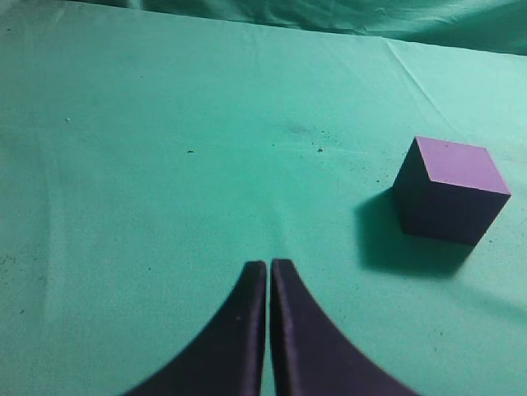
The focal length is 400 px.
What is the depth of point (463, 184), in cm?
30.8
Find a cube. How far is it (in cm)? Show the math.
Pixel: (450, 190)
Opposite edges: (394, 181), (506, 201)
Span in pixels = sqrt((506 - 394)**2 + (201 - 181)**2) = 114 px
Actual span ~ 9.1 cm
Depth = focal length * actual span / span in pixels = 400 * 9.1 / 114 = 31.9 cm
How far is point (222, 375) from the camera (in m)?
0.065
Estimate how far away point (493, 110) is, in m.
0.538
